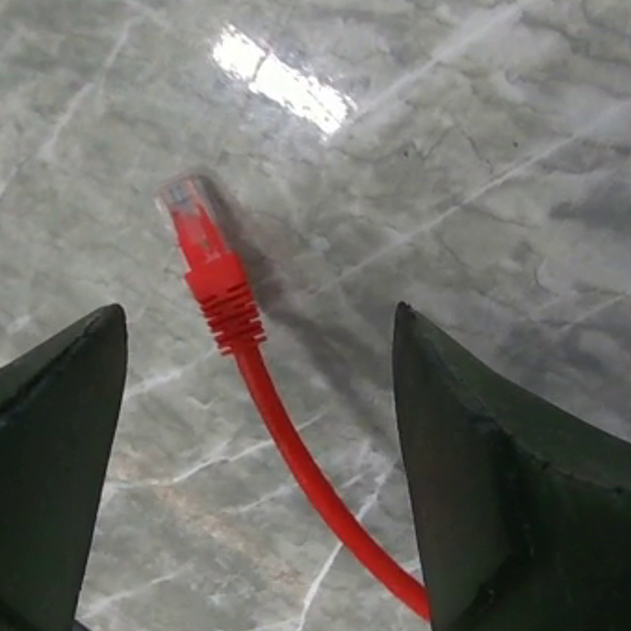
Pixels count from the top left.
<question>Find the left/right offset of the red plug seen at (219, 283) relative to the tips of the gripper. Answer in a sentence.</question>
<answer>To be in line with the red plug seen at (219, 283), the fingertips should slide 0.9 centimeters to the left.</answer>
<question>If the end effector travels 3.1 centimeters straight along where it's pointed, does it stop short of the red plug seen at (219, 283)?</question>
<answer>no</answer>
